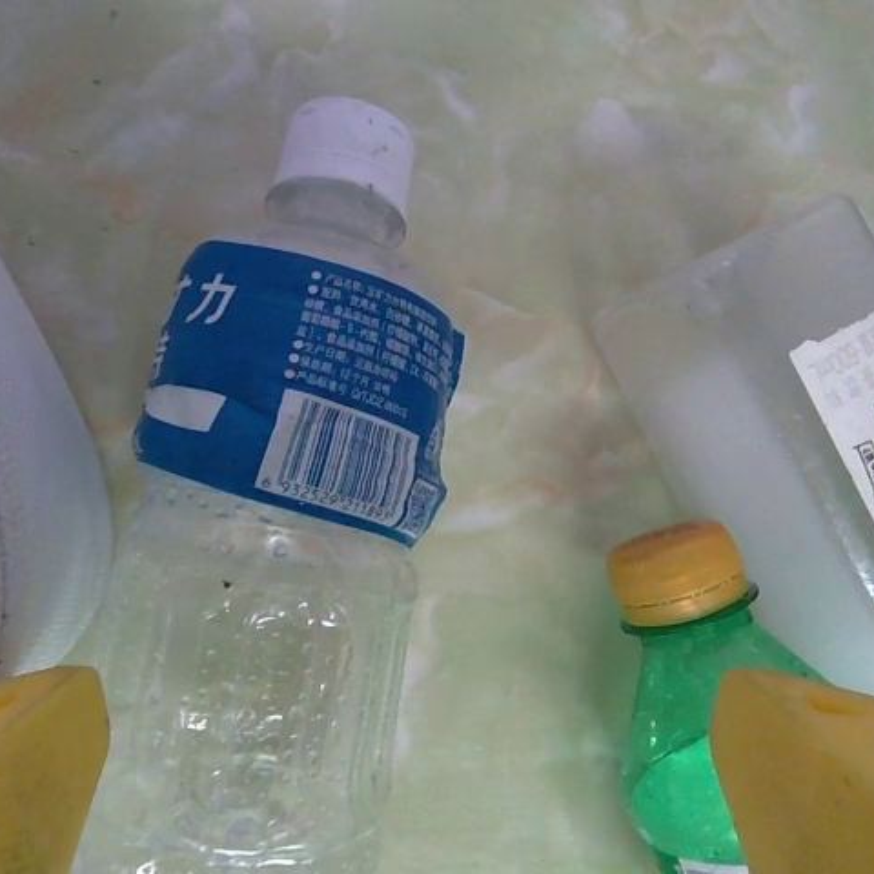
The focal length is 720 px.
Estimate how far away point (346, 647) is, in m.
0.13
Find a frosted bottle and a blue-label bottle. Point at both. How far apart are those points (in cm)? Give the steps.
Frosted bottle: pixel (809, 457), depth ~ 15.7 cm
Blue-label bottle: pixel (294, 548), depth ~ 12.4 cm
Gap across the image ~ 11.0 cm
Depth gap = 15.7 - 12.4 = 3.3 cm
Distance = sqrt(gap across the image**2 + depth gap**2) = sqrt(11.0**2 + 3.3**2) = 11.5 cm
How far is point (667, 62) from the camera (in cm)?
22.9
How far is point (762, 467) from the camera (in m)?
0.17
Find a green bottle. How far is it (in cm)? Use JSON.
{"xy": [691, 727], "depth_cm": 15.6}
